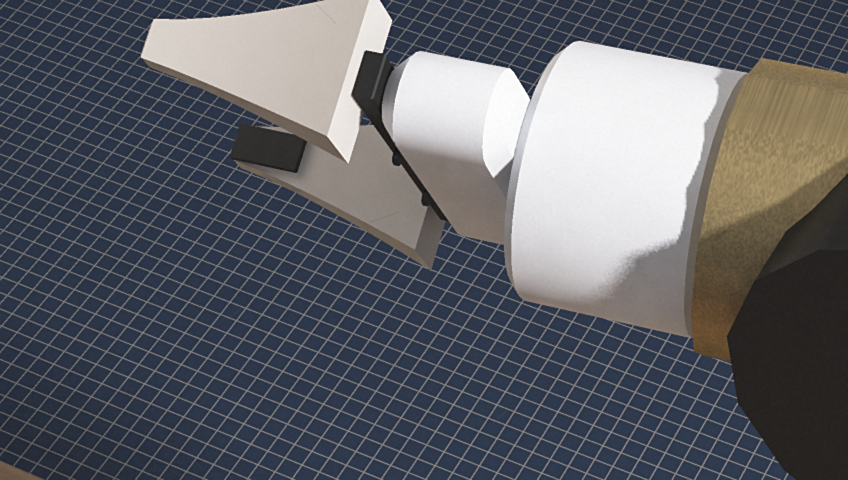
**Question:** Given 0.8 m, is point (x=822, y=453) nearer the camera than that?
a) Yes b) No
**Answer:** a

**Question:** how far away is point (x=476, y=215) from the camera in this shot
a) 0.7 m b) 2.1 m c) 1.2 m
**Answer:** a

**Question:** I want the depth gap: how far behind point (x=379, y=231) is point (x=202, y=112)?
a) 1.4 m b) 1.0 m c) 3.3 m d) 2.2 m
**Answer:** a

**Question:** Point (x=397, y=326) — depth?
a) 4.2 m b) 2.0 m
**Answer:** b

**Question:** Find the real distance, not the image one, between point (x=476, y=215) and point (x=822, y=453).
a) 0.1 m b) 0.2 m c) 0.4 m
**Answer:** a

